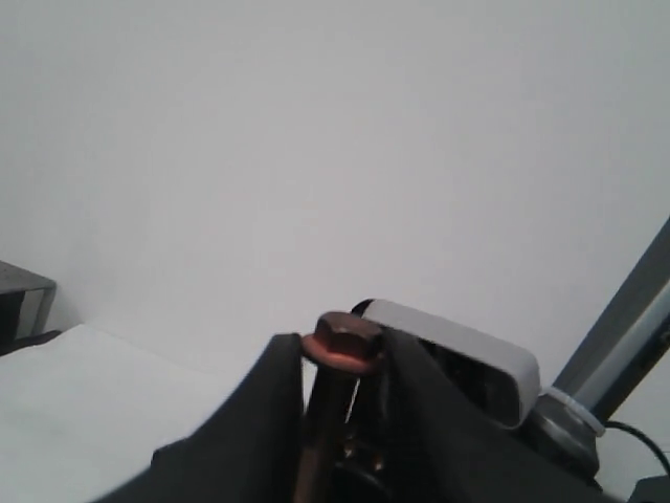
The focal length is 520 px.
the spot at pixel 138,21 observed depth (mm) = 763
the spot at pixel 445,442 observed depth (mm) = 74
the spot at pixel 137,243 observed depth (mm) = 773
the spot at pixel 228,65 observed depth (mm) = 752
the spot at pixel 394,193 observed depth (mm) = 733
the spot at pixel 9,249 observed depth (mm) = 798
